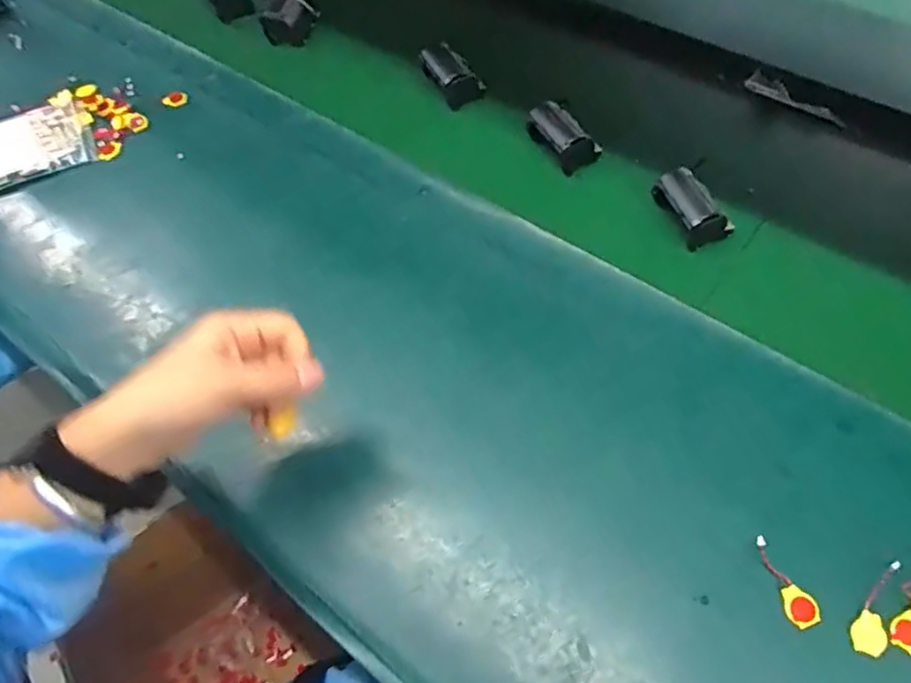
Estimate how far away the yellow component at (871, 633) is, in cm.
39.9
